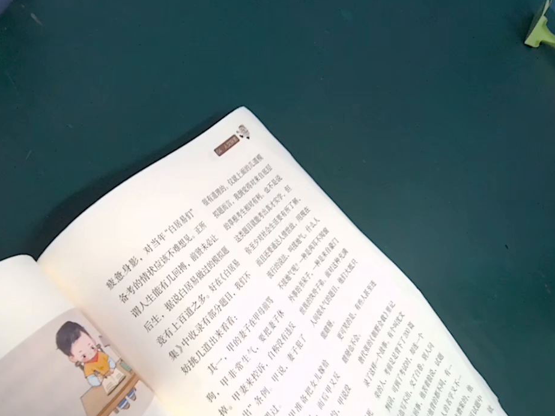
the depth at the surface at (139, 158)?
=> 0.219 m
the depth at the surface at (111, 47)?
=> 0.238 m
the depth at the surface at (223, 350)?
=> 0.187 m
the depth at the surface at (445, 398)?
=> 0.262 m
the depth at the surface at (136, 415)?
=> 0.142 m
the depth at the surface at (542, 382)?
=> 0.320 m
